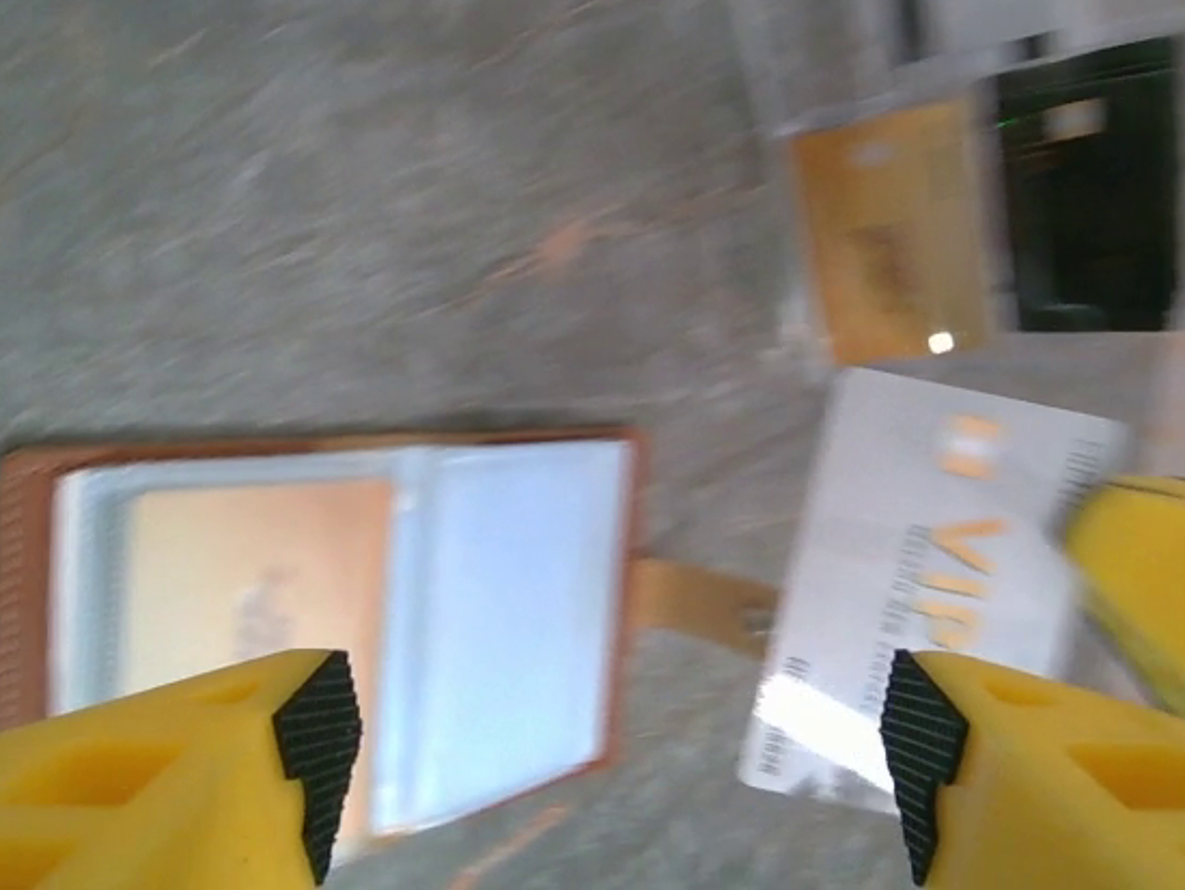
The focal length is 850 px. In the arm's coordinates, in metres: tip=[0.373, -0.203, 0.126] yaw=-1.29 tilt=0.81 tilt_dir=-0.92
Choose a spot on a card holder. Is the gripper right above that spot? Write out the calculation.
Card holder: at (339, 600)
Spot straight below the gripper: (250, 480)
Offset right in the image ~ 0.016 m
Offset up in the image ~ -0.032 m
Image right, in the arm's axes = (cos(yaw), sin(yaw)) = (cos(-1.29), sin(-1.29)) = (0.277, -0.961)
Image up, in the arm's axes = (-sin(yaw), cos(yaw)) = (0.961, 0.277)
Move = offset right * image right + offset up * image up = 0.016 * (0.277, -0.961) + (-0.032) * (0.961, 0.277) = (-0.026, -0.024) m
Target = tip + move = (0.373, -0.203) + (-0.026, -0.024) = (0.347, -0.227) m
Length of the move = sqrt((-0.026)**2 + (-0.024)**2) = 0.035 m
Lined up (within 0.02 m)? 0.035 >= 0.02, so no
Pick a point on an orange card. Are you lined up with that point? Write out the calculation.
Orange card: at (253, 589)
Spot straight below the gripper: (250, 480)
Offset right in the image ~ -0.003 m
Offset up in the image ~ -0.023 m
Image right, in the arm's axes = (cos(yaw), sin(yaw)) = (cos(-1.29), sin(-1.29)) = (0.277, -0.961)
Image up, in the arm's axes = (-sin(yaw), cos(yaw)) = (0.961, 0.277)
Move = offset right * image right + offset up * image up = -0.003 * (0.277, -0.961) + (-0.023) * (0.961, 0.277) = (-0.023, -0.003) m
Target = tip + move = (0.373, -0.203) + (-0.023, -0.003) = (0.350, -0.206) m
Length of the move = sqrt((-0.023)**2 + (-0.003)**2) = 0.023 m
Lined up (within 0.02 m)? 0.023 >= 0.02, so no
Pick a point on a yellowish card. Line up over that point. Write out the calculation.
Yellowish card: at (888, 255)
Spot straight below the gripper: (250, 480)
Offset right in the image ~ 0.206 m
Offset up in the image ~ 0.035 m
Image right, in the arm's axes = (cos(yaw), sin(yaw)) = (cos(-1.29), sin(-1.29)) = (0.277, -0.961)
Image up, in the arm's axes = (-sin(yaw), cos(yaw)) = (0.961, 0.277)
Move = offset right * image right + offset up * image up = 0.206 * (0.277, -0.961) + 0.035 * (0.961, 0.277) = (0.091, -0.188) m
Target = tip + move = (0.373, -0.203) + (0.091, -0.188) = (0.464, -0.391) m
Length of the move = sqrt(0.091**2 + (-0.188)**2) = 0.209 m
Lined up before moving (within 0.02 m)? 0.209 >= 0.02, so no
